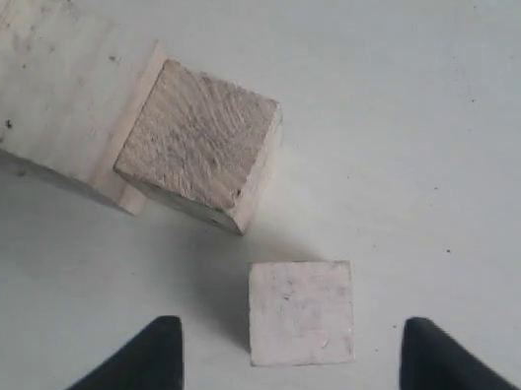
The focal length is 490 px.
The smallest cube @ (302, 309) has a depth from the camera of 18.0 cm.
Compared with the fingertips, the smallest cube @ (302, 309) sits off to the side by 0.6 cm right.
